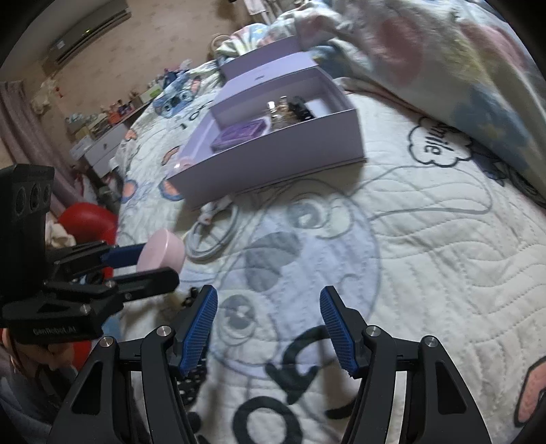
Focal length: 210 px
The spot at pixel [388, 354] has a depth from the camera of 5.8cm.
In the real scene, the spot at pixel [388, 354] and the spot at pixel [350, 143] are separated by 18.2cm, point to point.
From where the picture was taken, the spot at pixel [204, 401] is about 11.5cm away.
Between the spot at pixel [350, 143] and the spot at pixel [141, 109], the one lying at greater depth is the spot at pixel [141, 109].
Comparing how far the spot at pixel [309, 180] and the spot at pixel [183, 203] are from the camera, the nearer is the spot at pixel [309, 180].
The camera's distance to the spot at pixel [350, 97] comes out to 28.9cm.
